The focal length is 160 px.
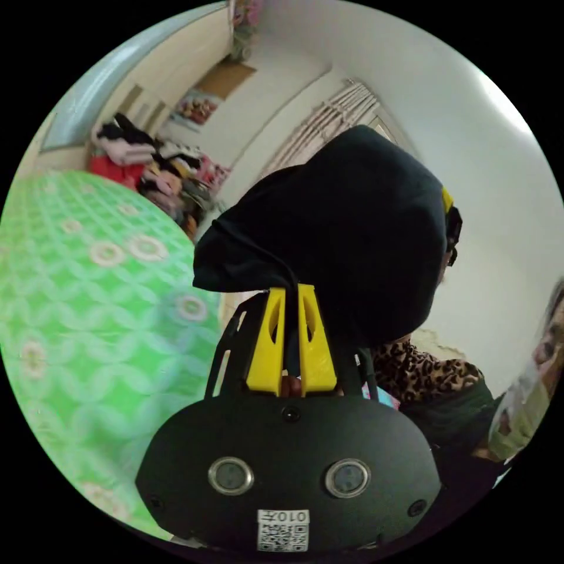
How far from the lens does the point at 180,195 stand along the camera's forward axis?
1.46 m

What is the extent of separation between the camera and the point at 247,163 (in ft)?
6.00

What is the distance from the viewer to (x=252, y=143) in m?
1.70

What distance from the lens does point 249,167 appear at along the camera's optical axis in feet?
6.12

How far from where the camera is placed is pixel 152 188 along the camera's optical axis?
118.9cm

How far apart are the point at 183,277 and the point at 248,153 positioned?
2.25 meters

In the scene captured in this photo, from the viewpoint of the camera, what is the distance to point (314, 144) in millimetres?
1643

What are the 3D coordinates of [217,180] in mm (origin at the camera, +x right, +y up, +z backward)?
(-924, 1497, -1890)

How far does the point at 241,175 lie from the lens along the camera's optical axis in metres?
1.91

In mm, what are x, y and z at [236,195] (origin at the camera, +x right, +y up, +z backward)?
(-665, 1283, -2034)

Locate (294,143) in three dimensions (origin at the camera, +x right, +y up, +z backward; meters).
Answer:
(0.127, 1.840, -1.607)

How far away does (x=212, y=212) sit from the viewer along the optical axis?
184.3cm

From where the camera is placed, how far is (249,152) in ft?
5.78
